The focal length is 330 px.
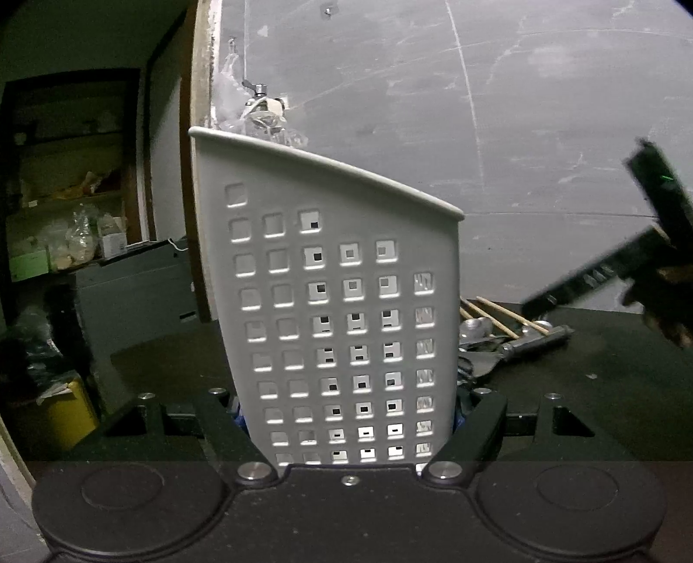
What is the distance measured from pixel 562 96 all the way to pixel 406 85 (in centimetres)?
28.1

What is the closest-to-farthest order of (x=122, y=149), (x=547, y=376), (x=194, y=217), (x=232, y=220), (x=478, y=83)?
(x=232, y=220), (x=547, y=376), (x=478, y=83), (x=194, y=217), (x=122, y=149)

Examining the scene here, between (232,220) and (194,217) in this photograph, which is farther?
(194,217)

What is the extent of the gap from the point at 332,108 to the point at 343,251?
2.134ft

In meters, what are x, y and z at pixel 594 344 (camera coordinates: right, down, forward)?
(0.274, 0.066, 0.279)

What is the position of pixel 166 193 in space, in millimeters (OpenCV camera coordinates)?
(-877, -440, 1389)

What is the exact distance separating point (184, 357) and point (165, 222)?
1369mm

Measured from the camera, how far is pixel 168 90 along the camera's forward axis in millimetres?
1237

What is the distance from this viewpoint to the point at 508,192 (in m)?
0.451

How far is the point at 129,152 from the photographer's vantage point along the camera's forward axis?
147.8 cm

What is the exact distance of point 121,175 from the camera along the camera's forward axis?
1.485 metres

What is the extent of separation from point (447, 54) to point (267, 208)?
559 mm

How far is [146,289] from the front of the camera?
0.957 meters

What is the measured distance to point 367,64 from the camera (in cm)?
55.2

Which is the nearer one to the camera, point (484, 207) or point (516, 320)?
point (516, 320)

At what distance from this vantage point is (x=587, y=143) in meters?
0.350

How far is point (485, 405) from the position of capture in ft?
0.290

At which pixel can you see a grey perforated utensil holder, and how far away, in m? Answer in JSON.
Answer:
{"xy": [347, 303], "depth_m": 0.093}

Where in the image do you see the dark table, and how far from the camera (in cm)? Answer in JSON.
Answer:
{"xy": [608, 390], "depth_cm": 19.4}
